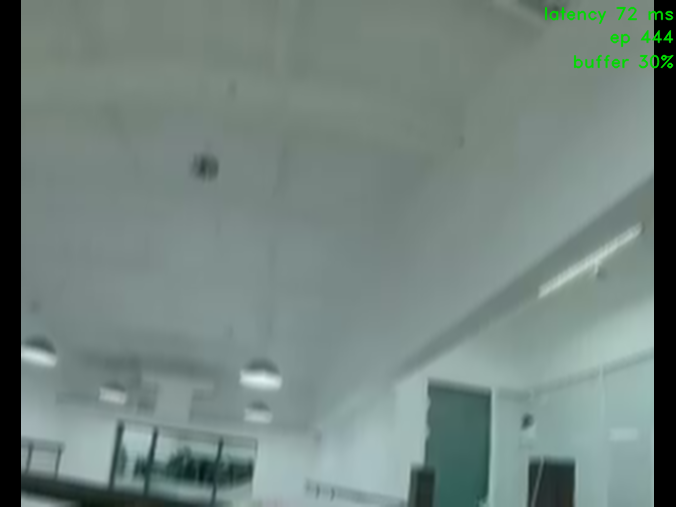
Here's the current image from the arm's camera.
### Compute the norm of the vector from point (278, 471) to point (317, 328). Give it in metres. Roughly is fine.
About 3.2 meters

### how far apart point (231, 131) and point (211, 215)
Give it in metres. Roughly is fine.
About 1.0 meters

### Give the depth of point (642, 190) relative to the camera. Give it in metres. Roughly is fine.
About 1.2 meters

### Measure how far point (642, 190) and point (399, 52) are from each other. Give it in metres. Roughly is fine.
About 1.7 meters

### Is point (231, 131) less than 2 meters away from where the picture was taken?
No

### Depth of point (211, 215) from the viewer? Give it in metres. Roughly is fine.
About 3.8 meters

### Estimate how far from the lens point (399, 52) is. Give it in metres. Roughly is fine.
About 2.4 meters

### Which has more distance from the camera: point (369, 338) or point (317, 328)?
Point (317, 328)

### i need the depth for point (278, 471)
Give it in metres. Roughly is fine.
About 6.2 meters

